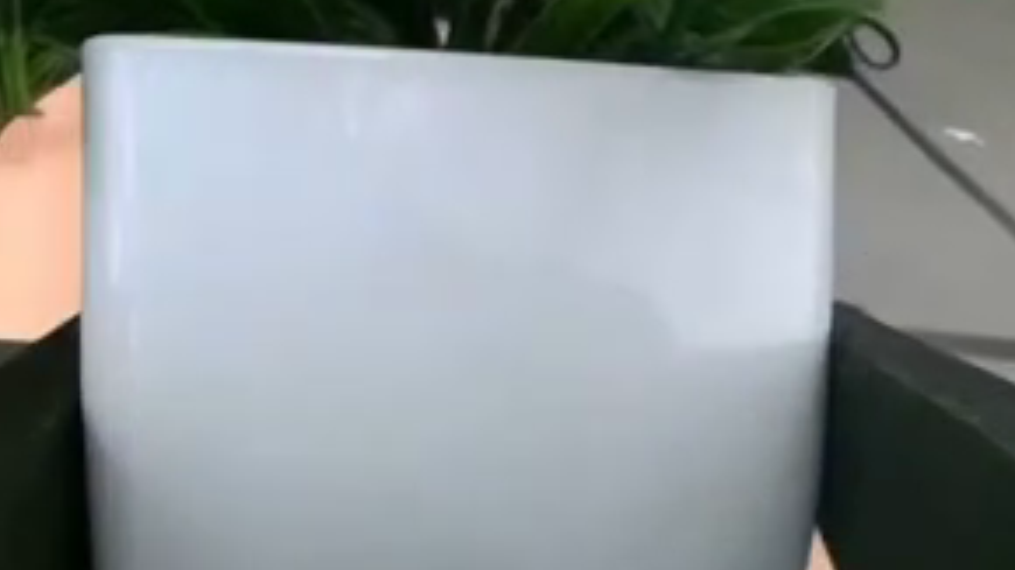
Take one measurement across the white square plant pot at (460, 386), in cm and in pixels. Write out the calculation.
True span ≈ 5.7 cm
Edge pixels: (85, 412), (820, 412)
Apparent span = 820 - 85 = 735 px
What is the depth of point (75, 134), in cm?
63.5
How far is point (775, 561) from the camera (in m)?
0.088
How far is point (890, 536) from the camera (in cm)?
8.8
